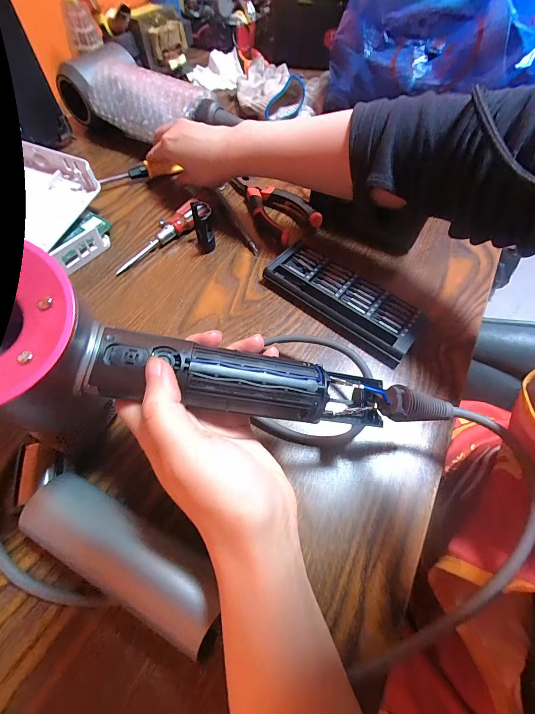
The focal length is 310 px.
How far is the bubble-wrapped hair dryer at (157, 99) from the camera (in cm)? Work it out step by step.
Edges: (93, 51), (235, 125)
Physical size across the line of sight ≈ 21.7 cm
Apparent size = √((235 - 93)² + (125 - 51)²) = 160 px
Depth = focal length · physical size / apparent size = 310 · 21.7 / 160 = 42.0 cm
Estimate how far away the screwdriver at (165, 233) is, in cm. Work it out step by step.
Edges: (116, 276), (192, 212)
Physical size across the line of sight ≈ 10.8 cm
Apparent size = √((192 - 116)² + (276 - 212)²) = 99 px
Depth = focal length · physical size / apparent size = 310 · 10.8 / 99 = 33.8 cm
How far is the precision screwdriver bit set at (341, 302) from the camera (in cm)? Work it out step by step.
Edges: (279, 254), (412, 345)
Physical size across the line of sight ≈ 15.8 cm
Apparent size = √((412 - 279)² + (345 - 254)²) = 161 px
Depth = focal length · physical size / apparent size = 310 · 15.8 / 161 = 30.4 cm
